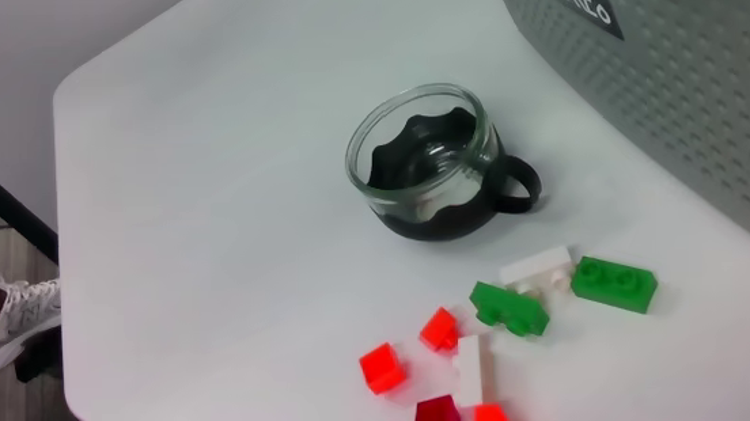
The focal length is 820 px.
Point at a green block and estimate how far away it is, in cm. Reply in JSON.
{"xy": [609, 284], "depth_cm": 34.4}
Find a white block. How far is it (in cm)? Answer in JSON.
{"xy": [549, 268], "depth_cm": 35.8}
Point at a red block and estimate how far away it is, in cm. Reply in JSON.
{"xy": [382, 370], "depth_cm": 36.1}
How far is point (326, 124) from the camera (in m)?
0.528
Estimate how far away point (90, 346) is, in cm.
48.0
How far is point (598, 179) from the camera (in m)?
0.396
